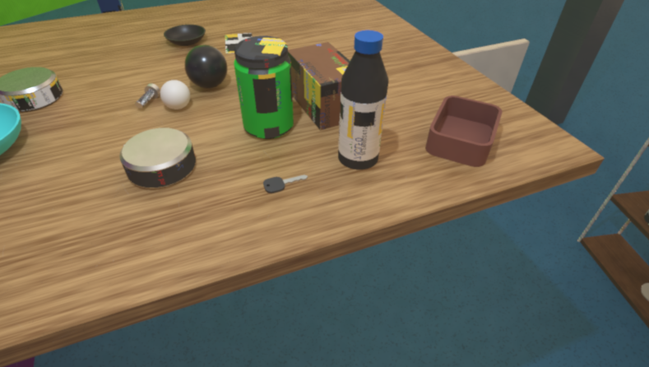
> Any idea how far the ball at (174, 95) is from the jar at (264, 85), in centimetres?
16.7
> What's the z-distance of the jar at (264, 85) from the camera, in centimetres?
49.7
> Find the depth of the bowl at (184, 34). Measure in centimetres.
80.4
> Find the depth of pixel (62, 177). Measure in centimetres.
49.6
